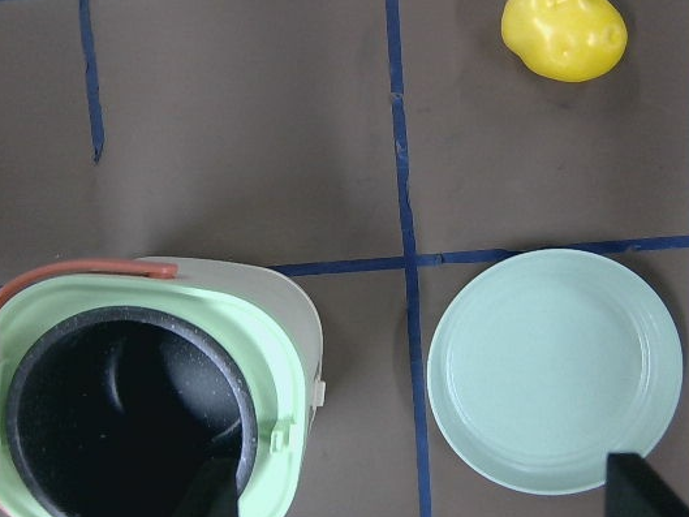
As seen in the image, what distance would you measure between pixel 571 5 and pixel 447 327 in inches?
10.08

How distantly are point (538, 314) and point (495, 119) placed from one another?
162 mm

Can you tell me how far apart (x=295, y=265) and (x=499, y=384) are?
0.641 feet

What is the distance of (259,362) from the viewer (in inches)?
13.02

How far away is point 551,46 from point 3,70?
43.5 cm

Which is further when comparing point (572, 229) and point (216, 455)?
point (572, 229)

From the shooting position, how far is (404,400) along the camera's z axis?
20.05 inches

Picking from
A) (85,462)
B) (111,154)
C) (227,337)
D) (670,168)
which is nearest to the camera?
(227,337)

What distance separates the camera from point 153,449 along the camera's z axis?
0.446m

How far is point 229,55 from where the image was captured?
0.485m

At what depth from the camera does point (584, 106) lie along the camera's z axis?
1.533 feet

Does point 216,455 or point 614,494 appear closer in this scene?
point 614,494

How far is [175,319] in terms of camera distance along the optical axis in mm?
331

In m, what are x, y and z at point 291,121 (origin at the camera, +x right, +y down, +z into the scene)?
(-0.043, -0.111, 0.488)

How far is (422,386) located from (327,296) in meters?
0.110

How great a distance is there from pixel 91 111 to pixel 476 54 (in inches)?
12.37

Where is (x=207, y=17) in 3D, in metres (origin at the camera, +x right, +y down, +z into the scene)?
(-0.109, -0.193, 0.483)

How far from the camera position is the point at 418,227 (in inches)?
19.30

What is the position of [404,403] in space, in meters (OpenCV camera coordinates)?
(0.051, 0.122, 0.509)

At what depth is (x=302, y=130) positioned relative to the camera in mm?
488

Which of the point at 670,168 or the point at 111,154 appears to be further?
the point at 111,154

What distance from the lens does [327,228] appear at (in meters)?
0.496

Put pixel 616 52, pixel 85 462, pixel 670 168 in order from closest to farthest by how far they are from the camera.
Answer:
pixel 85 462, pixel 616 52, pixel 670 168
